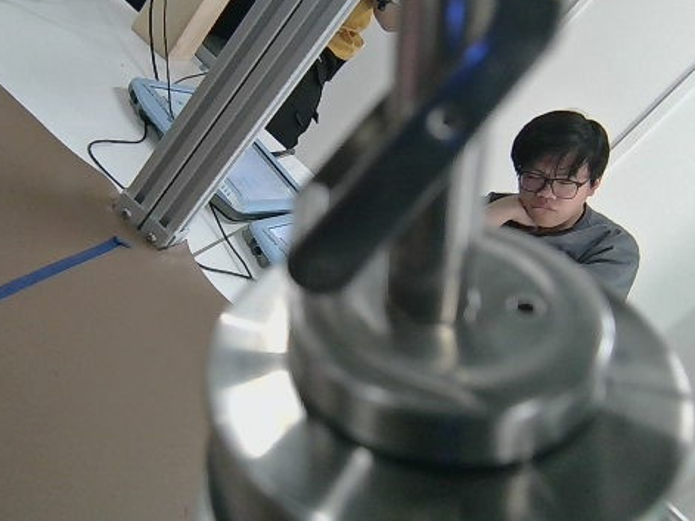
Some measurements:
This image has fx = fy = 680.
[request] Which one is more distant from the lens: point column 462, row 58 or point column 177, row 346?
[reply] point column 177, row 346
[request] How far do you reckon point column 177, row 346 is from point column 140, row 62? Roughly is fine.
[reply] 77 cm
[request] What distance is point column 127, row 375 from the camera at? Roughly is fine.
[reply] 51 cm
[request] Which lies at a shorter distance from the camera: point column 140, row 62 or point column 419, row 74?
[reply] point column 419, row 74
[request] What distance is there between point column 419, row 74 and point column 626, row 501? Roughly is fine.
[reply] 7 cm
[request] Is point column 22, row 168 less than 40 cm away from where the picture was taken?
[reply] no
